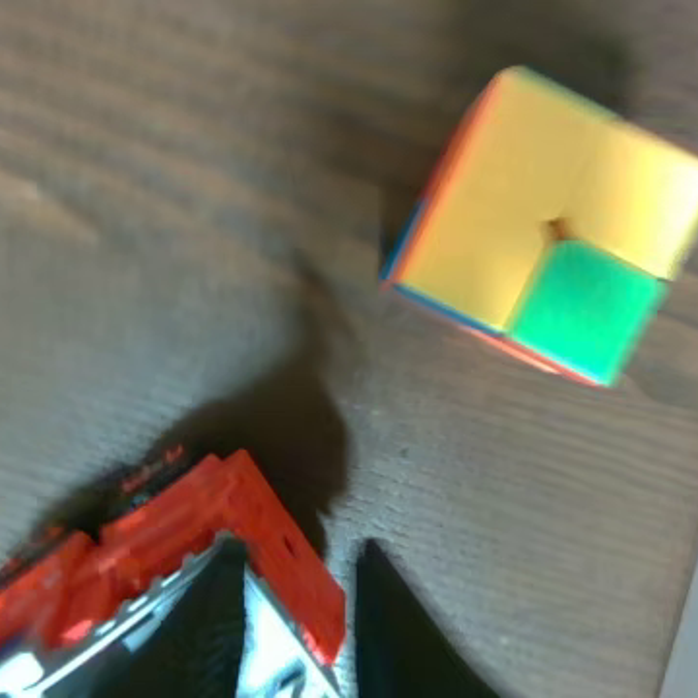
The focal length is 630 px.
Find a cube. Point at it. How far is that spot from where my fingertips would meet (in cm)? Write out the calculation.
Where the fingertips would meet: pixel (283, 573), depth ≈ 9.5 cm
Cube: pixel (567, 204), depth ≈ 12.6 cm
Forward = object depth - fingertip depth = 12.6 - 9.5 = 3.1 cm
Right of the fingertips ≈ 5.7 cm
Down from the fingertips ≈ -6.3 cm
Distance = √(forward² + right² + down²) = √(3.1² + 5.7² + (-6.3)²) = 9.0 cm
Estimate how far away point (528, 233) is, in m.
0.127
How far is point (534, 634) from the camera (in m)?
0.188
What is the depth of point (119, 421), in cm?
18.7
